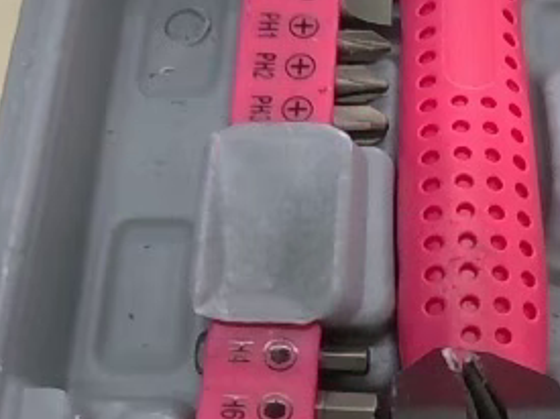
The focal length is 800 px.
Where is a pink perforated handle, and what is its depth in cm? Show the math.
Location: (461, 165)
Opposite edges: (400, 123), (532, 121)
Size in the image = sqrt((532 - 400)^2 + (123 - 121)^2) = 132 px
Actual size: about 2.0 cm
Depth = focal length * actual size / size in the image = 800 * 2.0 / 132 = 12.1 cm
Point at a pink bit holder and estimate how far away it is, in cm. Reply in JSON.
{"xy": [280, 27], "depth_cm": 12.8}
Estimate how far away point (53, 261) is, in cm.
11.7
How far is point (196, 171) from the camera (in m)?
0.128
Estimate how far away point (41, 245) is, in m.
0.116
